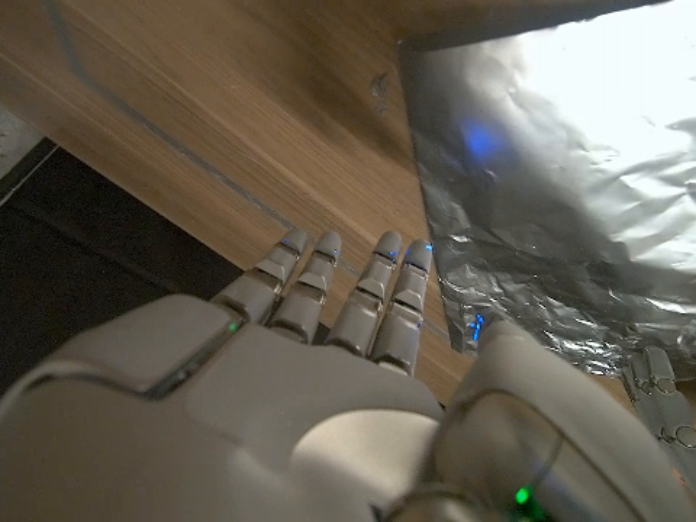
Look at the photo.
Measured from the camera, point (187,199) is 18in away.
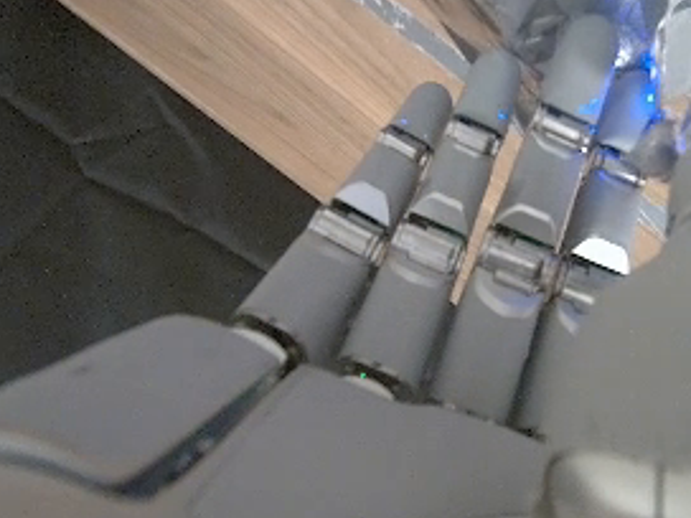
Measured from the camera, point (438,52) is 12in away.
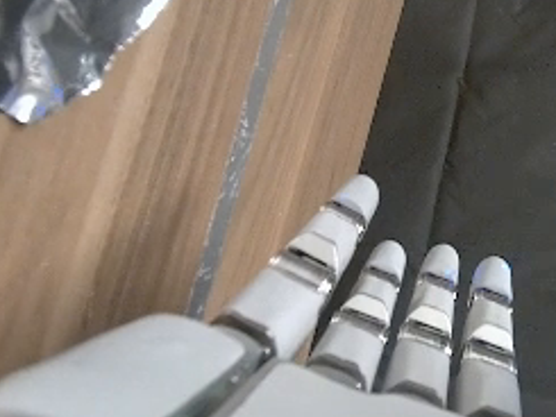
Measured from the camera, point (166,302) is 9in away.
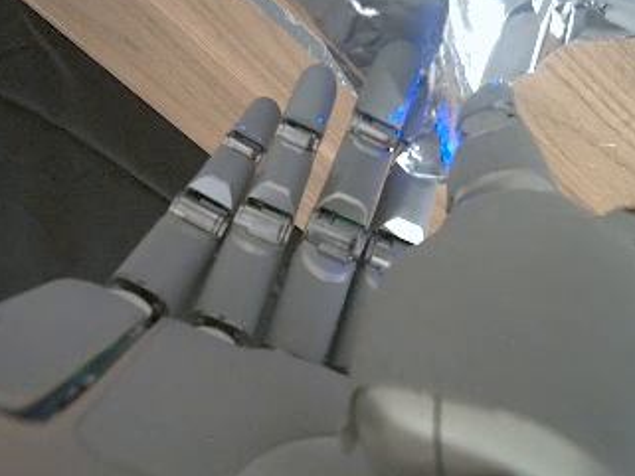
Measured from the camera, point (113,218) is 20in away.
